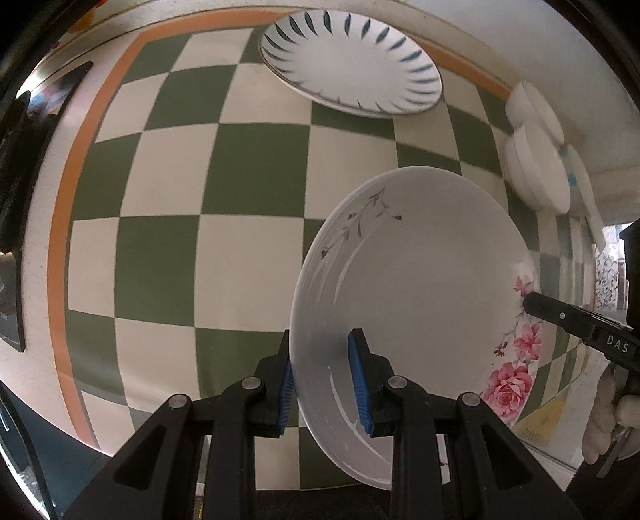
(1) What is the Euclidean distance between the spot at (456, 231) and the spot at (420, 317)?
A) 29 centimetres B) 6 centimetres C) 3 centimetres D) 13 centimetres
Solution: B
(2) Looking from the camera, how much further away is the spot at (433, 342) than the spot at (328, 326)?
A) 1 centimetre B) 3 centimetres
Solution: B
(3) Report the depth value at the spot at (319, 65).
A) 11 centimetres B) 18 centimetres
Solution: B
(4) how far away is the spot at (303, 453) from the camera in this shot
A) 16 centimetres B) 27 centimetres
Solution: A
